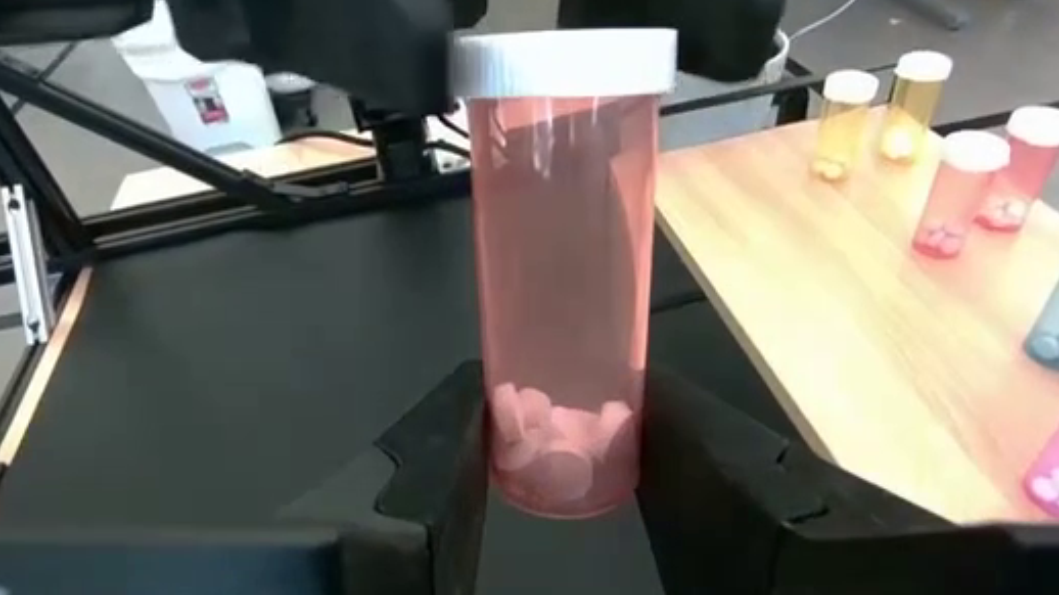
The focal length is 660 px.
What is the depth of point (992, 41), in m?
2.552
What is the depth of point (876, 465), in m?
0.263
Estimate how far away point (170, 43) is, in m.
2.165
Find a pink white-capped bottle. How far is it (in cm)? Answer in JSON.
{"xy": [1043, 125], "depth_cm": 31.9}
